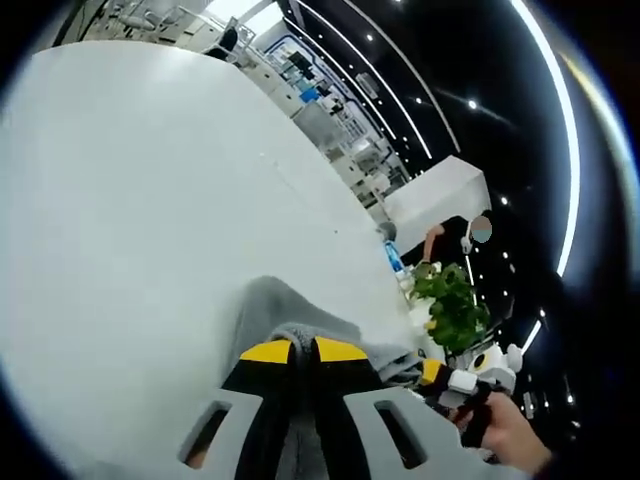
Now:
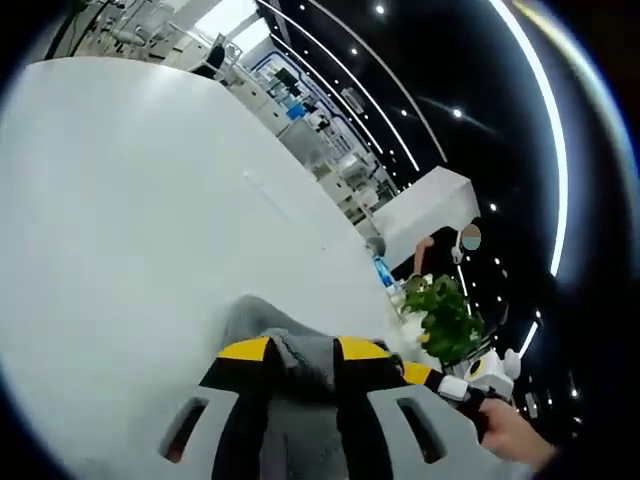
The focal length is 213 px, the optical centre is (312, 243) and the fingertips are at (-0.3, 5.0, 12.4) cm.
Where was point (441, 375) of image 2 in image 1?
[449, 369]
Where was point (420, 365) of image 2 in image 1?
[429, 359]
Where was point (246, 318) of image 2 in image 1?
[263, 301]
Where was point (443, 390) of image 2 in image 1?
[453, 384]
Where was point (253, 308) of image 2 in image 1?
[269, 289]
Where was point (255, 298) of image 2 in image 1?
[268, 277]
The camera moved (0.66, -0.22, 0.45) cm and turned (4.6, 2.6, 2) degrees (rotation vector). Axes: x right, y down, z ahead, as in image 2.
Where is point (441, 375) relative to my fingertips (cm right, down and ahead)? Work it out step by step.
In image 1: (449, 369)
Lens distortion: too large to triangulate
Estimated depth ≈ 16.8 cm
Right of the camera ≈ 14.2 cm
Down from the camera ≈ 14.5 cm
From the fingertips = (right, down, depth) - fingertips = (14.2, 14.5, 16.8) - (-0.3, 5.0, 12.4) = (14.5, 9.5, 4.4) cm
Between the fingers? no
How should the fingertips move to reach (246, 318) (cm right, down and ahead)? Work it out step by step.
In image 1: (263, 301)
Lens distortion: small
Without the rotation = (263, 301) rotated by (-4.6, -2.6, -2) degrees = (254, 323)
Shift in x = 254 - 246 = 8 px, too small to triangulate
Estimated depth ≈ 18.3 cm
Right of the camera ≈ -6.2 cm
Down from the camera ≈ 6.9 cm
From the fingertips = (right, down, depth) - fingertips = (-6.2, 6.9, 18.3) - (-0.3, 5.0, 12.4) = (-5.9, 1.9, 5.9) cm
Between the fingers? no
